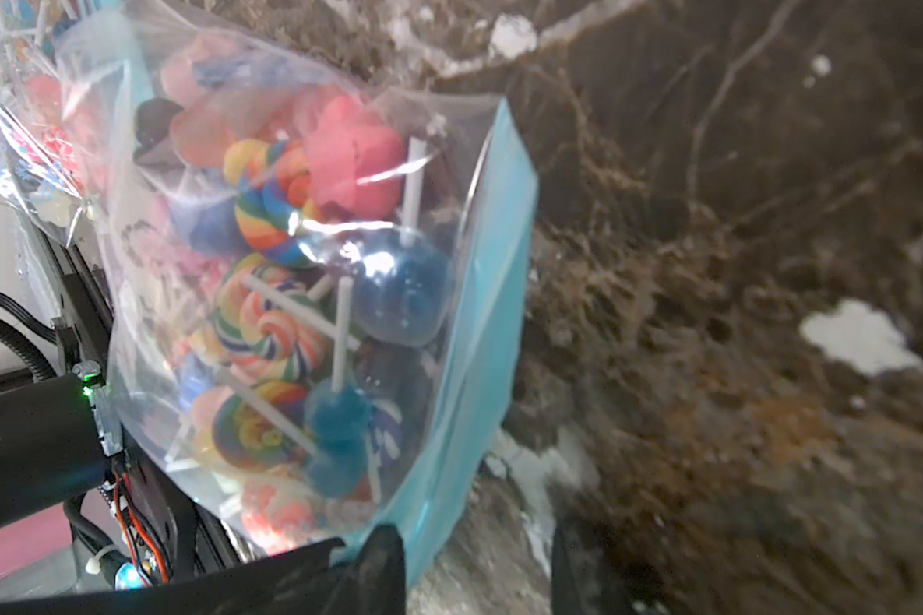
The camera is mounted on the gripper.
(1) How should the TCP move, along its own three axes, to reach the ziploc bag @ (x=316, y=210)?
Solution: 3.5 centimeters left; 4.5 centimeters up; 4.0 centimeters forward
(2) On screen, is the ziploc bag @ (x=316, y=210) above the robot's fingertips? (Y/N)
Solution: Y
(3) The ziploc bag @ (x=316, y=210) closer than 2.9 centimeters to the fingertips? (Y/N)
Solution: N
